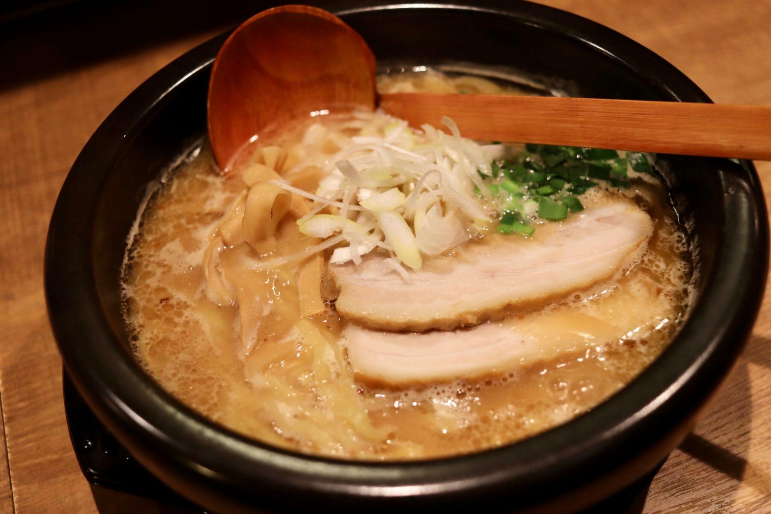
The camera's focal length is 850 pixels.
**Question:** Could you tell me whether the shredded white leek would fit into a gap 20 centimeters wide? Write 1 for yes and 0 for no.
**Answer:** 1

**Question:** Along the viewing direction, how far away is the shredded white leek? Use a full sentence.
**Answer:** The scene depth at the shredded white leek is 26.8 centimeters.

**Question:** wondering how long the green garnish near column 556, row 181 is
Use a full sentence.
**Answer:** Tip to tip, the green garnish near column 556, row 181 measures about 5.2 centimeters.

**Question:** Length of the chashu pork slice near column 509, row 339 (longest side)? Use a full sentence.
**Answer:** Based on the photo, the length of the chashu pork slice near column 509, row 339 is estimated at 9.3 centimeters.

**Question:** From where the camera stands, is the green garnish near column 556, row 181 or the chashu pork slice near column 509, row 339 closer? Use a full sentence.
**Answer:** Between the green garnish near column 556, row 181 and the chashu pork slice near column 509, row 339, the one that comes first in depth is the chashu pork slice.

